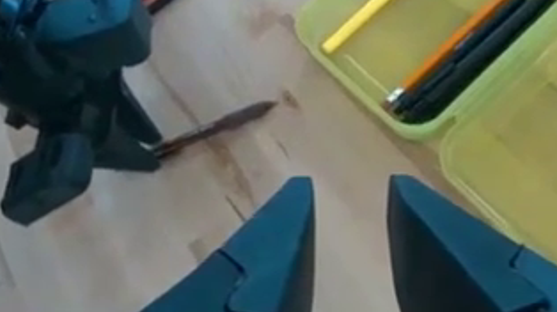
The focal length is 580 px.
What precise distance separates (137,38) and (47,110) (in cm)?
7.4

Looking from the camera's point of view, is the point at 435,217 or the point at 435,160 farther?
the point at 435,160

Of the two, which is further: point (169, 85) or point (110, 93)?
point (169, 85)

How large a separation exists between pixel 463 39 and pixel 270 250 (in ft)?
1.243

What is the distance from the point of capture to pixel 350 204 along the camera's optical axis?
0.409 m

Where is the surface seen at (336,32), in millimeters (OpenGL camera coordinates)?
(45, 96, -444)

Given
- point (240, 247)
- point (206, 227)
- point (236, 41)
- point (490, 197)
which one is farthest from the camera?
point (236, 41)

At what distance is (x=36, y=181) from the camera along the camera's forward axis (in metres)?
0.320

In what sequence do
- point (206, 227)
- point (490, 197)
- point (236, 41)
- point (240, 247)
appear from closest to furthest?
point (240, 247) < point (490, 197) < point (206, 227) < point (236, 41)

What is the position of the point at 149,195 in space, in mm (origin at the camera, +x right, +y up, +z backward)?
(-100, -30, -461)

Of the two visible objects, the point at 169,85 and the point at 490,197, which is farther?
the point at 169,85

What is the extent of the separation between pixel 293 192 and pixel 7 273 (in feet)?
1.456

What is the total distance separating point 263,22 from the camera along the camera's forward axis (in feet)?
1.594

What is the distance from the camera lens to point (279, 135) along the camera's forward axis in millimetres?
444

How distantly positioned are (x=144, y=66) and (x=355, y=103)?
194 millimetres

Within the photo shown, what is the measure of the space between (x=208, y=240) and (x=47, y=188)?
14.3cm

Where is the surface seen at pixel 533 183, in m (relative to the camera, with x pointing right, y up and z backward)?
(0.167, -0.018, -0.373)

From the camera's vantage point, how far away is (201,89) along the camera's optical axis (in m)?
0.482

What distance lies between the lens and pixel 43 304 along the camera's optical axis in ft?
1.496

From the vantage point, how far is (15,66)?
1.085 ft

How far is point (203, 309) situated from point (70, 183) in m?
0.276

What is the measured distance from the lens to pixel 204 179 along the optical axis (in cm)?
45.1

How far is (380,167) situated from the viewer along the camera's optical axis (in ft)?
1.348
